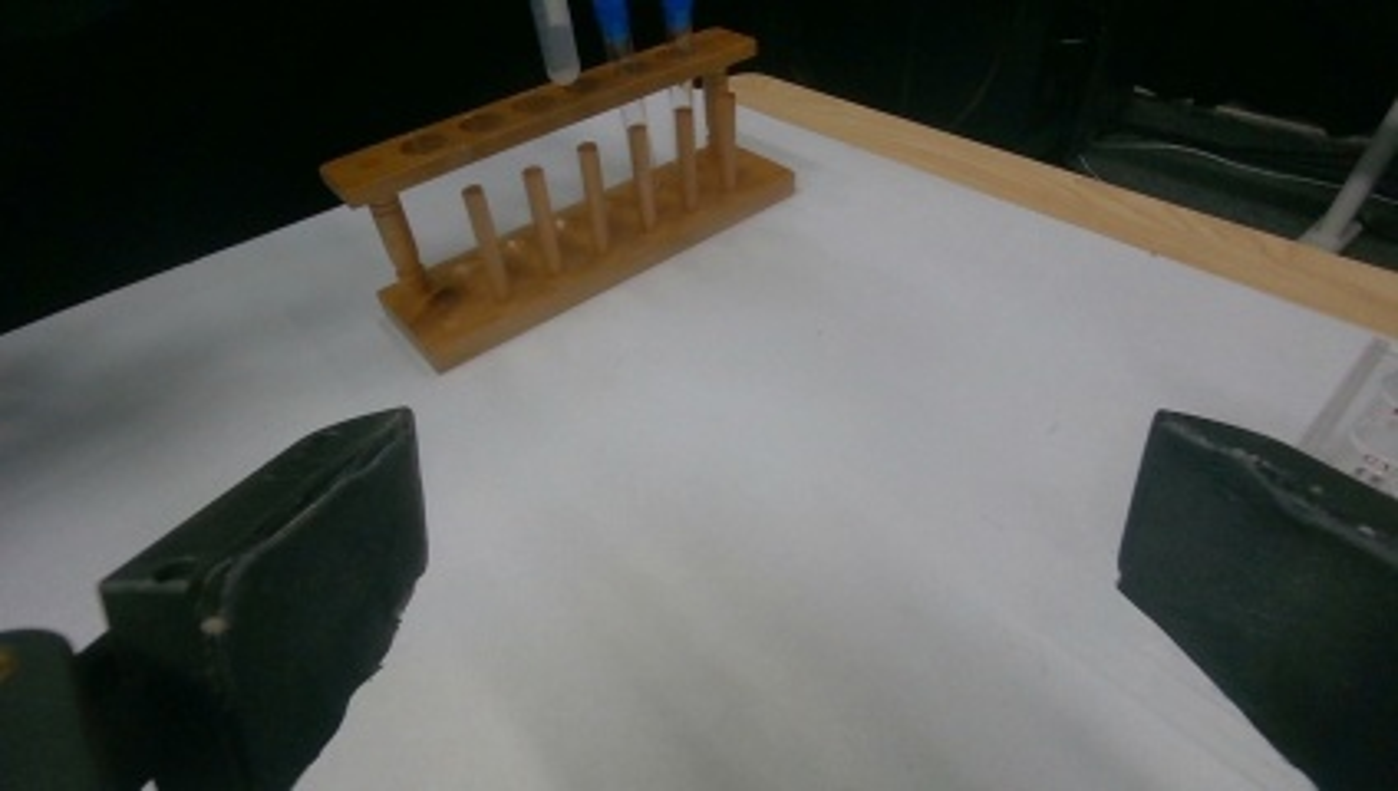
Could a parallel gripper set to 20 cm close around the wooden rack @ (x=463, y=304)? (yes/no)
yes
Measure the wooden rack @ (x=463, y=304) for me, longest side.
20.0 cm
